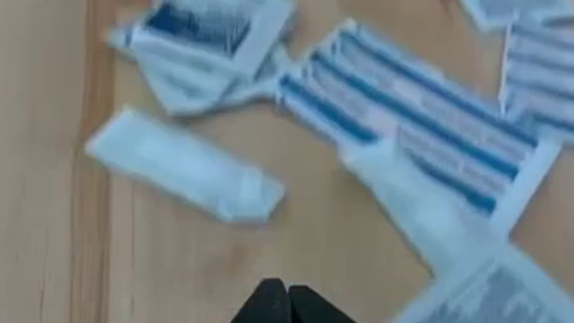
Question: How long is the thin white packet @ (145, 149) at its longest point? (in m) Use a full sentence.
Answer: The object referred to as the thin white packet @ (145, 149) is roughly 0.060 metres long.

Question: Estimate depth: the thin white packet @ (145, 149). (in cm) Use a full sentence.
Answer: The distance from the camera to the thin white packet @ (145, 149) is 16.6 centimetres.

